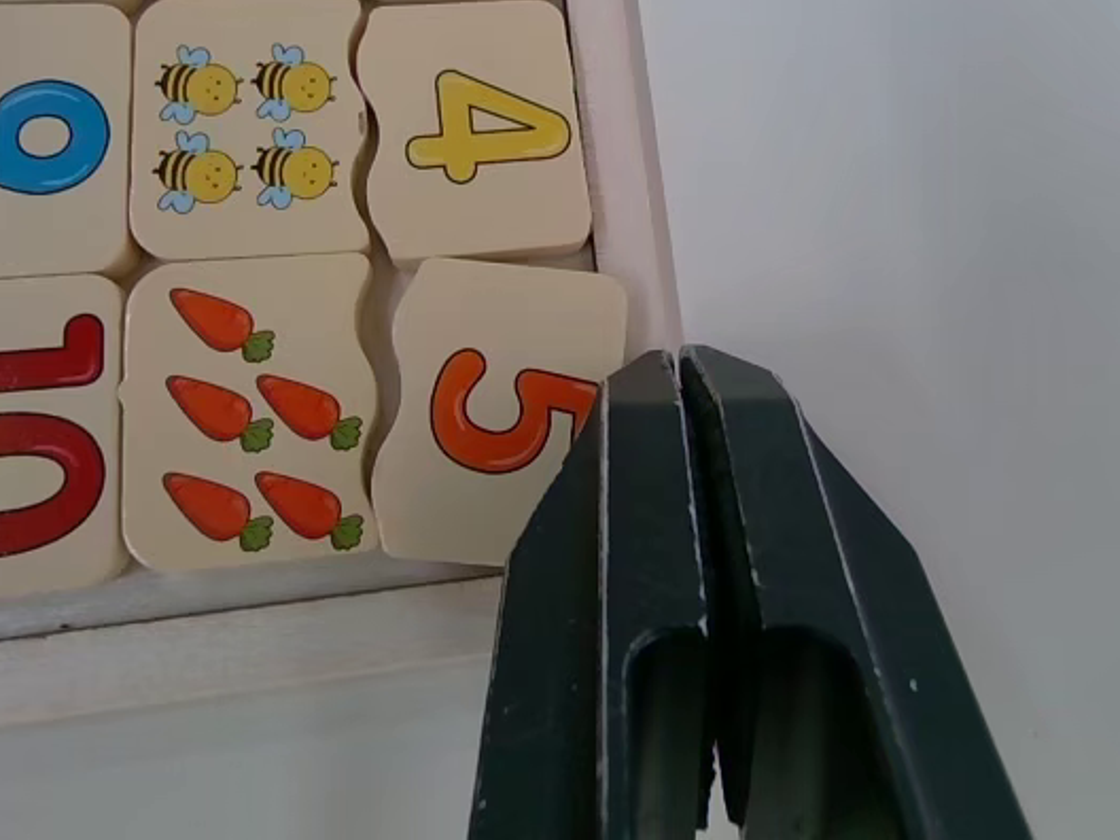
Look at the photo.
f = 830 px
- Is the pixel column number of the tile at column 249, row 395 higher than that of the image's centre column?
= no
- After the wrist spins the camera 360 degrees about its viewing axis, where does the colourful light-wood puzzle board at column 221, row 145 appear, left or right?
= left
